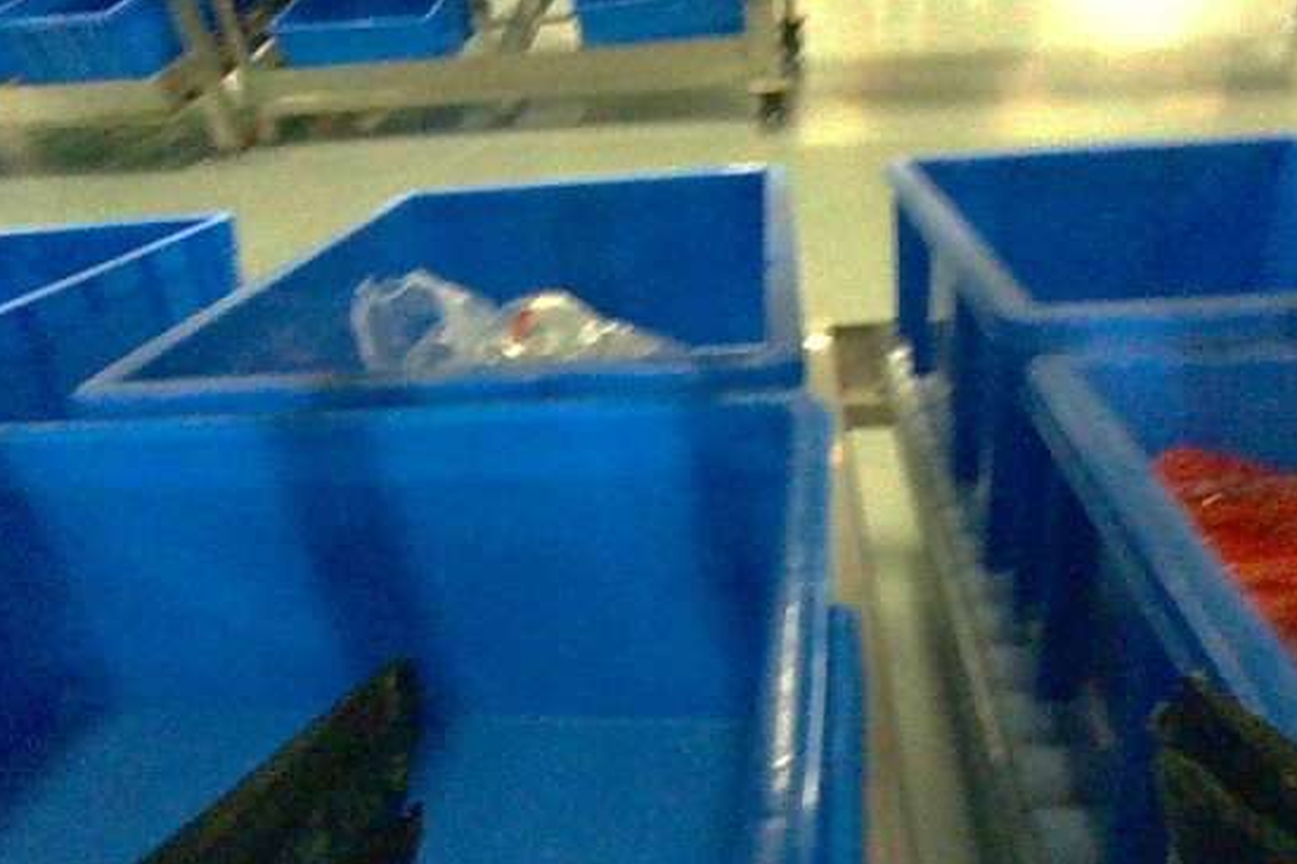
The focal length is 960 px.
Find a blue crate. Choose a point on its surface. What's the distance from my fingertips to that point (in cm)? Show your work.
Where the fingertips would meet: pixel (773, 687), depth: about 10.1 cm
Blue crate: pixel (270, 356), depth: about 60.9 cm
Forward = object depth - fingertip depth = 60.9 - 10.1 = 50.8 cm
Right of the fingertips: about -27.6 cm
Down from the fingertips: about -9.7 cm
Total distance = sqrt(forward^2 + right^2 + down^2) = sqrt(50.8^2 + (-27.6)^2 + (-9.7)^2) = 58.6 cm
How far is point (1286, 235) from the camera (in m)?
0.81
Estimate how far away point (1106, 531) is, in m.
0.31
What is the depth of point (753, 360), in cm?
42.7
